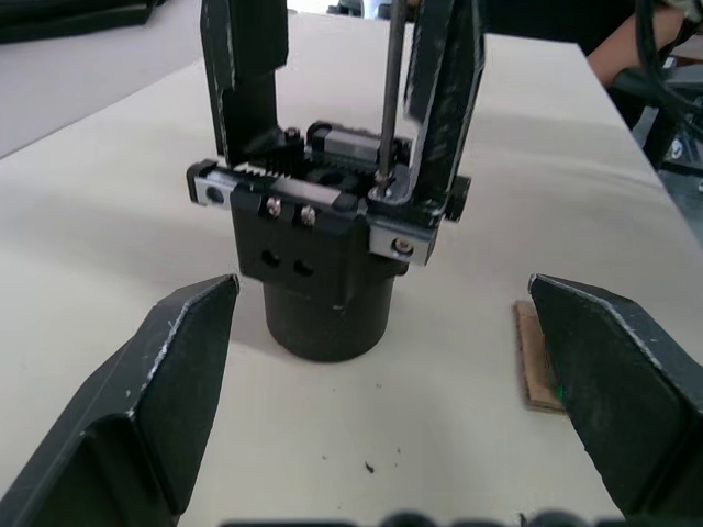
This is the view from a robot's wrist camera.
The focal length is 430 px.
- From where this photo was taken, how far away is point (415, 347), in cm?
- Depth: 15.6 centimeters.
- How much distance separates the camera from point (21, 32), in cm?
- 42.9 centimeters, roughly.
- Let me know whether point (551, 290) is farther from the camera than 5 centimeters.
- yes
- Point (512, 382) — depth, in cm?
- Maybe 14.5 centimeters.
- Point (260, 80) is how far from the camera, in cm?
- Around 12.4 centimeters.
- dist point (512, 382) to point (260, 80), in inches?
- My estimate is 4.9 inches.
